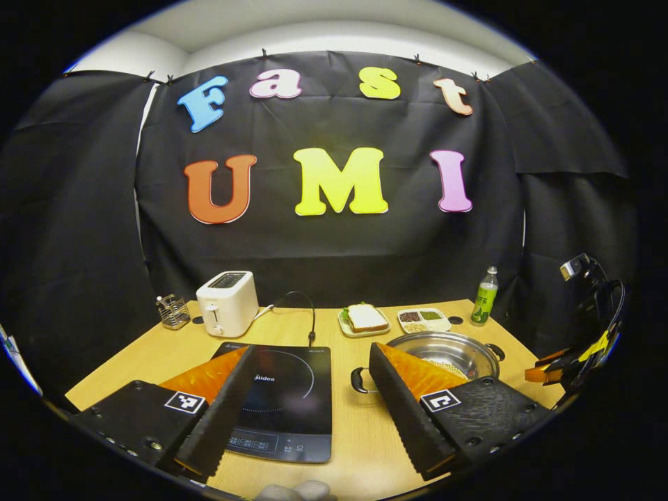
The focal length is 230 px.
Where along the depth axis is point (322, 332), counting from the camera (m)?
Answer:
0.586m
Distance of point (293, 345) from the lens (m)?
Answer:
0.523m
Tell me the distance between the camera and point (149, 158). Answer in m.
Answer:
0.643m
More than 1m between the camera and point (321, 236)?
Answer:
no
distance camera point (290, 320)
Answer in m.
Answer:
0.654m
Need depth of point (362, 185) from the camera. Answer in m.
Answer:
0.772m
